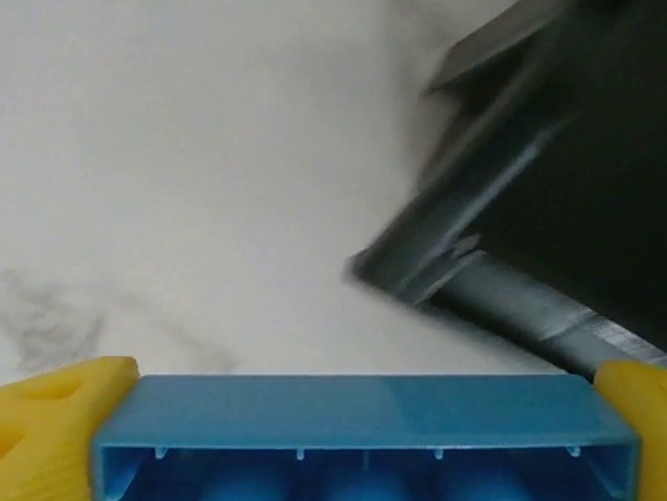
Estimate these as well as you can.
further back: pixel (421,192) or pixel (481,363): pixel (481,363)
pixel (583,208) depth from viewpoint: 17.5 centimeters
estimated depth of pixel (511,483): 7.9 centimeters
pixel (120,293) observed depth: 16.0 centimeters
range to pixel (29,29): 15.2 centimeters
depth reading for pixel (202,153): 16.1 centimeters
